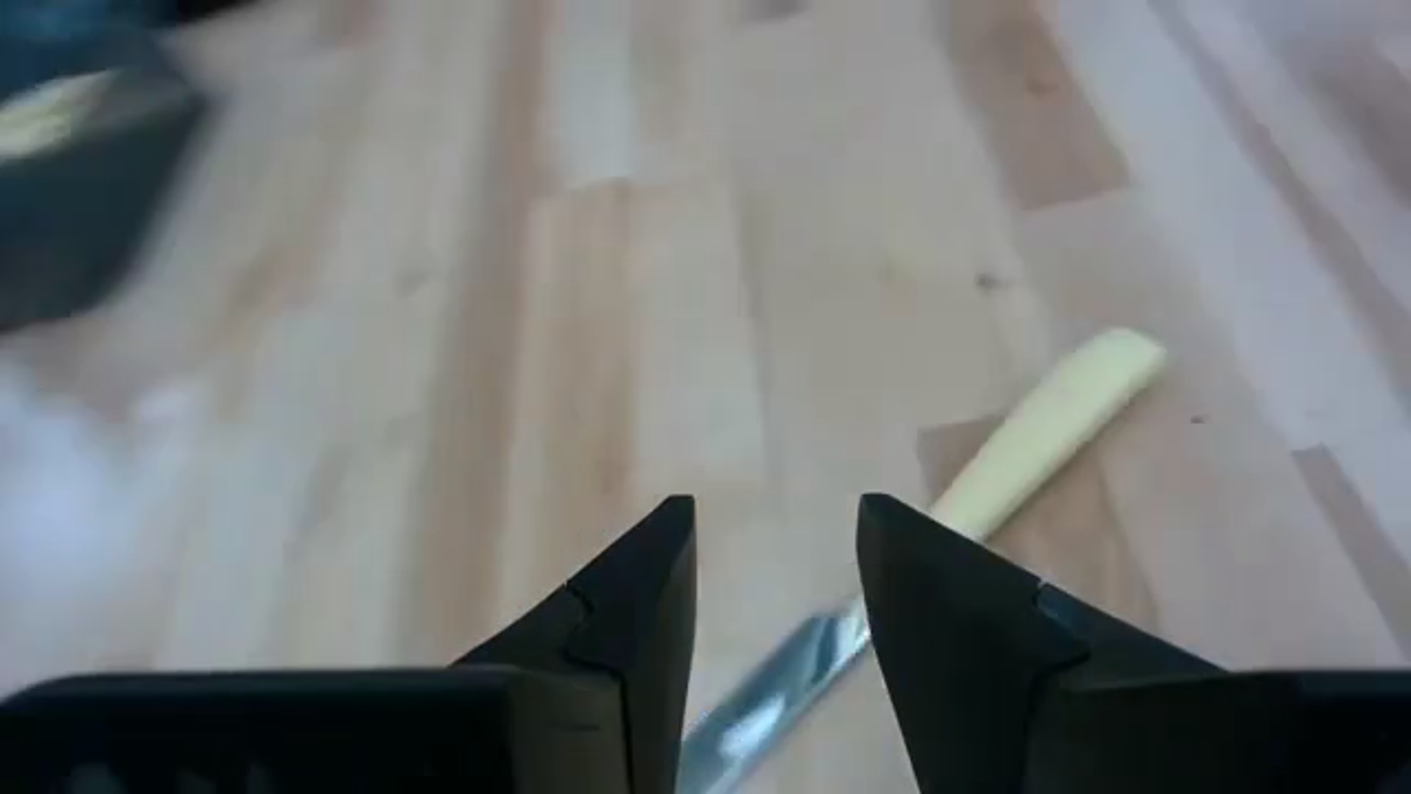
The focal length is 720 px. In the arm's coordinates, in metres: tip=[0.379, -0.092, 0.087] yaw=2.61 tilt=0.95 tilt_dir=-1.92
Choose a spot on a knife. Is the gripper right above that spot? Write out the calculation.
Knife: at (971, 512)
Where the gripper would land: (844, 670)
Offset right in the picture ≈ 0.039 m
Offset up in the picture ≈ 0.037 m
Picture right, in the arm's axes = (cos(yaw), sin(yaw)) = (cos(2.61), sin(2.61)) = (-0.862, 0.507)
Picture up, in the arm's axes = (-sin(yaw), cos(yaw)) = (-0.507, -0.862)
Move = offset right * picture right + offset up * picture up = 0.039 * (-0.862, 0.507) + 0.037 * (-0.507, -0.862) = (-0.052, -0.012) m
Target = tip + move = (0.379, -0.092) + (-0.052, -0.012) = (0.327, -0.104) m
Length of the move = sqrt((-0.052)^2 + (-0.012)^2) = 0.053 m
Lined up (within 0.02 m)? 0.053 >= 0.02, so no
